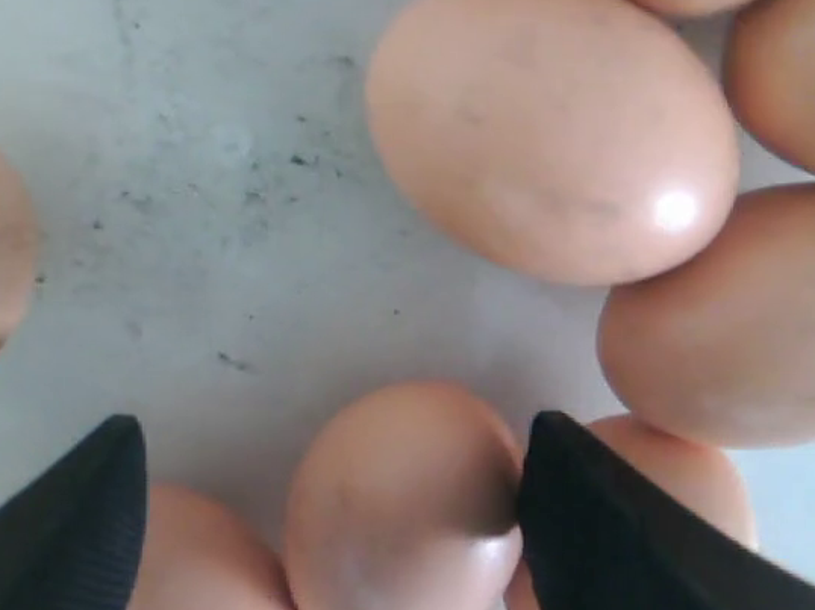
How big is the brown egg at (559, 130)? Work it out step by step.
Real span ≈ 5.8 cm
Opposite edges: (388, 33), (722, 223)
Span in pixels = √((722 − 388)² + (223 − 33)²) = 384 px
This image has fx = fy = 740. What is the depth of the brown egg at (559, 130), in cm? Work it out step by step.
Depth = focal length × real span ÷ span in pixels = 740 × 5.8 ÷ 384 = 11.2 cm
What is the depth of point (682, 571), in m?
0.075
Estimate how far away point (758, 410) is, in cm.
11.2
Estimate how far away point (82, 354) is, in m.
0.164
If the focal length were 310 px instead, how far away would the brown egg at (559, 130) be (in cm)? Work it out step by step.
Depth = focal length × real span ÷ span in pixels = 310 × 5.8 ÷ 384 = 4.7 cm
